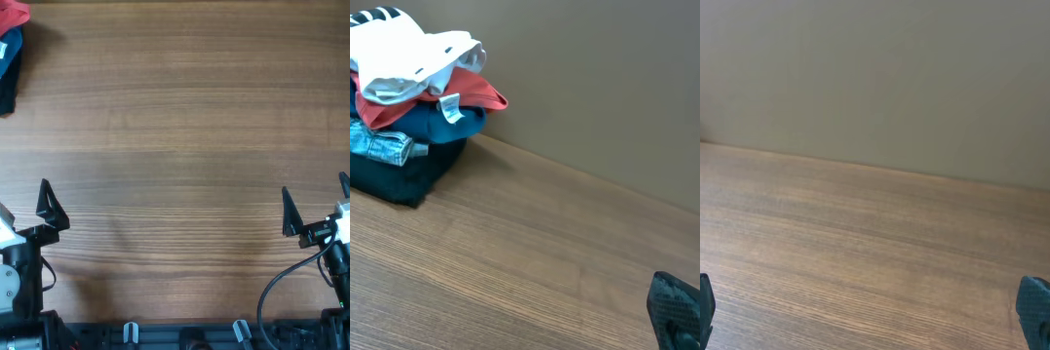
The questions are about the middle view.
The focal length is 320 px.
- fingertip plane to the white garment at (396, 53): 33.1 cm
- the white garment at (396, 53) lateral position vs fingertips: 12.2 cm left
